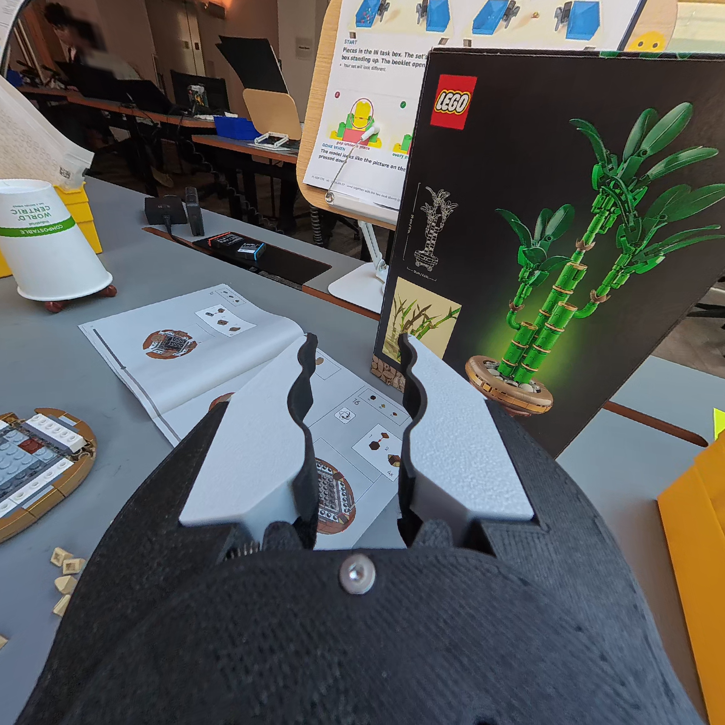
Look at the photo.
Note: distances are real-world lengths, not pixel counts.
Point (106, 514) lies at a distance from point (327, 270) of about 448 millimeters.
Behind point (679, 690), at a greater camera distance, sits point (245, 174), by 2224 millimeters.
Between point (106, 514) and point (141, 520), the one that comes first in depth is point (141, 520).
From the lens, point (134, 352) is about 327 millimeters away.
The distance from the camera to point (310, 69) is 4081 millimeters.
